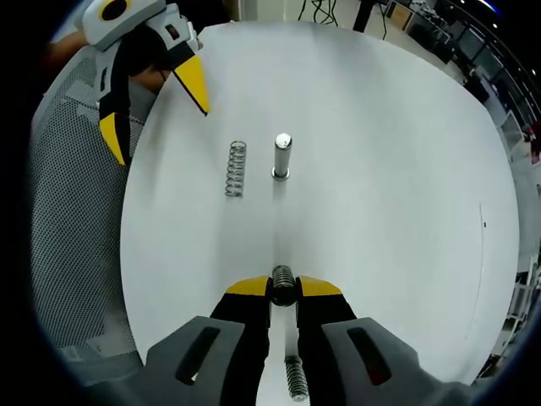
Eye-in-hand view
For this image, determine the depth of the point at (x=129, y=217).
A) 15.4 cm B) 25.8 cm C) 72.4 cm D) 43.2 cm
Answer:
A
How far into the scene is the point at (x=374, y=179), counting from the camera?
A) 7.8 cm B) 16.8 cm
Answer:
B
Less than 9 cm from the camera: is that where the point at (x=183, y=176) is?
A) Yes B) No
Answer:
B
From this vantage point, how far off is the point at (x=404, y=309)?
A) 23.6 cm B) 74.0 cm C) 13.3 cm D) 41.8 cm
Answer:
C
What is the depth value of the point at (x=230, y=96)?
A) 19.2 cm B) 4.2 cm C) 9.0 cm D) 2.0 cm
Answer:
A
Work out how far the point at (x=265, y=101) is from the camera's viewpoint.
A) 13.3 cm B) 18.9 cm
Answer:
B
